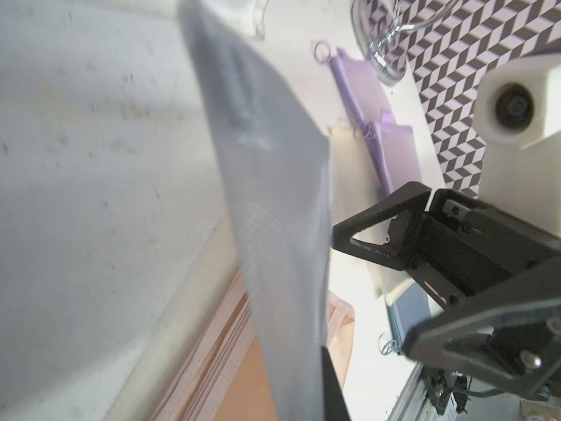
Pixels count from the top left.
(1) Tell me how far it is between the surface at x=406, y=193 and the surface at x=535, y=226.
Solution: The distance is about 2.7 inches.
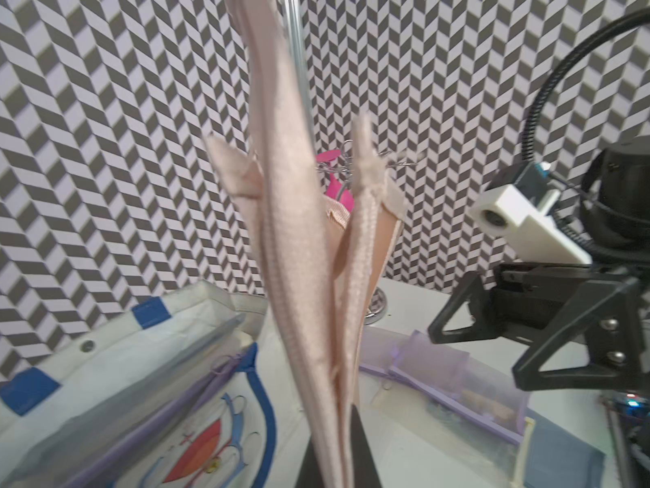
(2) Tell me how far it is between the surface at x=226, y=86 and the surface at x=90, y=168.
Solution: The distance is about 11.8 inches.
